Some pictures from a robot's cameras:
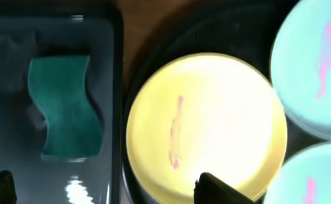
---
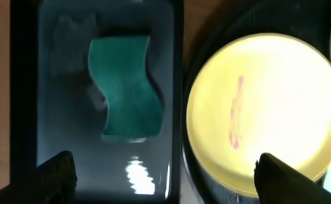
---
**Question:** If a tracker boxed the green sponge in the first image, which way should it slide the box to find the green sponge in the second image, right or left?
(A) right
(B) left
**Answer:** (A) right

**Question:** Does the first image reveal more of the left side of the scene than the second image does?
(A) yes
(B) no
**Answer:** (B) no

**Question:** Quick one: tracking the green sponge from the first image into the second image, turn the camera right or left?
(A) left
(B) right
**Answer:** (B) right

